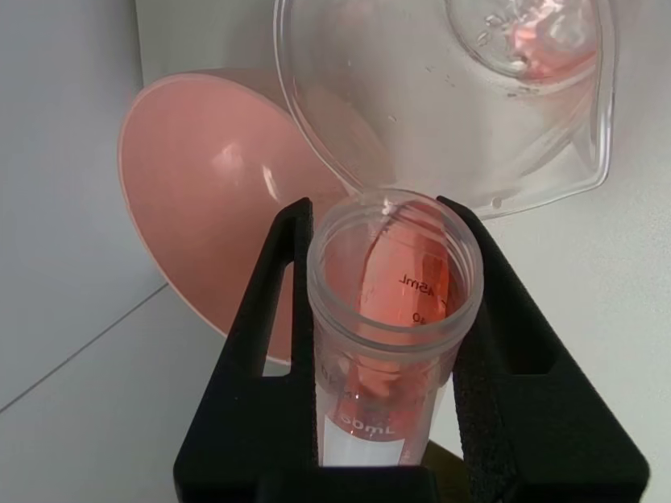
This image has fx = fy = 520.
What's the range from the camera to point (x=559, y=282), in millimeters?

It's about 255 mm away.

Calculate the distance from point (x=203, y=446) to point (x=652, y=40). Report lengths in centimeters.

Somewhere around 19.8 cm.

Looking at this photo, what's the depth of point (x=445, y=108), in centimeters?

Approximately 23.1 cm.

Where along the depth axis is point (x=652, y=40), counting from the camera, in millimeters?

Around 181 mm.

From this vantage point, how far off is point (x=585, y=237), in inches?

I'd estimate 9.3 in.

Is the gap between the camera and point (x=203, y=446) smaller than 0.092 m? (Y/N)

Y

